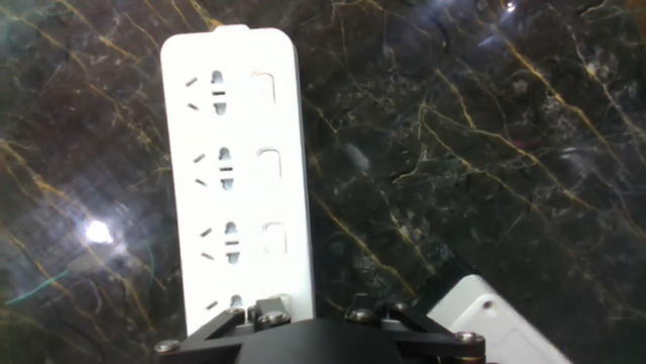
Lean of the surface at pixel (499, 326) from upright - 87 deg
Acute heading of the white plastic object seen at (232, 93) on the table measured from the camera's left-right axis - 86 deg
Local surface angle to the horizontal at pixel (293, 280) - 4 deg
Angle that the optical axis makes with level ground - 84 deg
